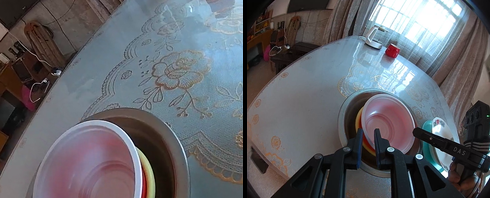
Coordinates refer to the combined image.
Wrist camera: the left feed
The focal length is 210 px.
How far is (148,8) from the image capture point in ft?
1.76

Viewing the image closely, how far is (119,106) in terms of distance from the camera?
296 millimetres

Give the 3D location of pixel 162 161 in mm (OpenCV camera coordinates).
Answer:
(30, 45, 144)

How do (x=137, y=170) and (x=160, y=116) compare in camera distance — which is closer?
(x=137, y=170)

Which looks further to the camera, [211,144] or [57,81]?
[57,81]

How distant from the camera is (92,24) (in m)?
1.53

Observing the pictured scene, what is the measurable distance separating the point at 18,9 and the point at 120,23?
1.53m

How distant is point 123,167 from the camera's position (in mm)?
169

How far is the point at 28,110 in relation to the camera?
260.7cm

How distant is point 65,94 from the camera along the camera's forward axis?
43.1cm

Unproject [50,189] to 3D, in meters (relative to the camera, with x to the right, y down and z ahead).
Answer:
(-0.069, 0.083, 0.176)

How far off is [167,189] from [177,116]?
11.0 centimetres

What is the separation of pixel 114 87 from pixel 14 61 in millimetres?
2433

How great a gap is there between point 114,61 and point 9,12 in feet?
5.96

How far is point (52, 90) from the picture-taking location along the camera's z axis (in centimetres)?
49.7

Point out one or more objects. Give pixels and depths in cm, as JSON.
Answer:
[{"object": "top bowl", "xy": [88, 183], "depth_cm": 18.5}]

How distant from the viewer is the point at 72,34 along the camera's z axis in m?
1.68

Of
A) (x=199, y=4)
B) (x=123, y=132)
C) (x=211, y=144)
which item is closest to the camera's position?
(x=123, y=132)
